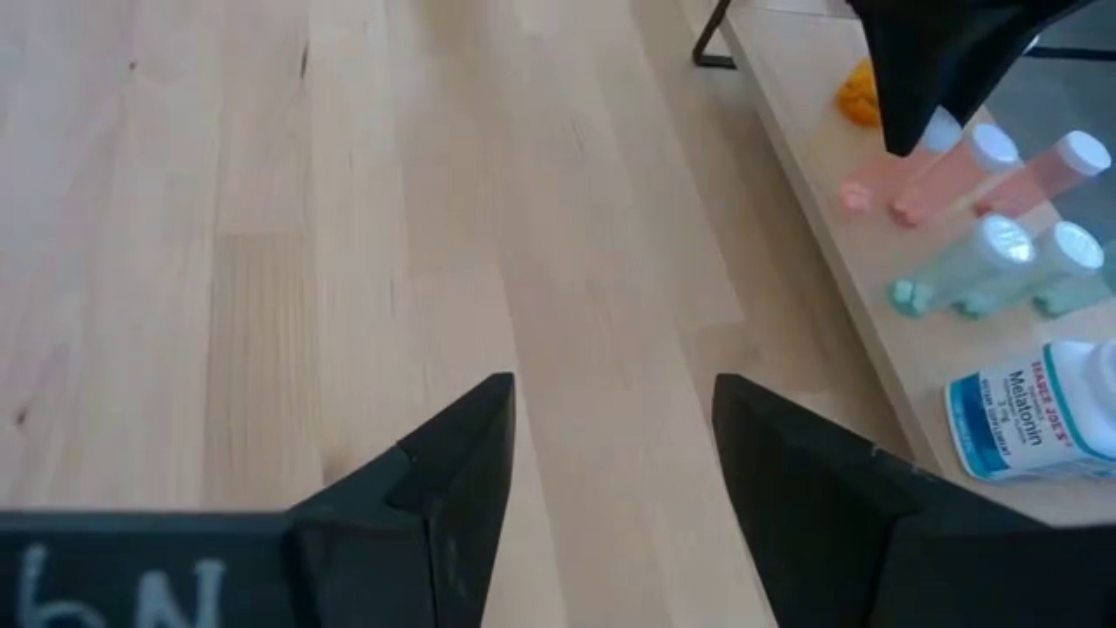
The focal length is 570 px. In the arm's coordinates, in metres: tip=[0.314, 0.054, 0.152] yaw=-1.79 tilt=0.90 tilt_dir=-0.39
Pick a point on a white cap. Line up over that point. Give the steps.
White cap: at (939, 140)
Going straight down, the gripper lands at: (499, 541)
Offset right in the picture ~ 0.184 m
Offset up in the picture ~ 0.165 m
Picture right, in the arm's axes = (cos(yaw), sin(yaw)) = (cos(-1.79), sin(-1.79)) = (-0.217, -0.976)
Picture up, in the arm's axes = (-sin(yaw), cos(yaw)) = (0.976, -0.217)
Move = offset right * picture right + offset up * picture up = 0.184 * (-0.217, -0.976) + 0.165 * (0.976, -0.217) = (0.121, -0.215) m
Goal = tip + move = (0.314, 0.054) + (0.121, -0.215) = (0.435, -0.161) m
Distance to move = sqrt(0.121**2 + (-0.215)**2) = 0.247 m
Already lined up (within 0.02 m)? 0.247 >= 0.02, so no
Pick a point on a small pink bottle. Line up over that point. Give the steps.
Small pink bottle: at (986, 156)
Going straight down, the gripper lands at: (499, 541)
Offset right in the picture ~ 0.227 m
Offset up in the picture ~ 0.176 m
Picture right, in the arm's axes = (cos(yaw), sin(yaw)) = (cos(-1.79), sin(-1.79)) = (-0.217, -0.976)
Picture up, in the arm's axes = (-sin(yaw), cos(yaw)) = (0.976, -0.217)
Move = offset right * picture right + offset up * picture up = 0.227 * (-0.217, -0.976) + 0.176 * (0.976, -0.217) = (0.123, -0.260) m
Goal = tip + move = (0.314, 0.054) + (0.123, -0.260) = (0.437, -0.206) m
Distance to move = sqrt(0.123**2 + (-0.260)**2) = 0.288 m
Already lined up (within 0.02 m)? 0.288 >= 0.02, so no
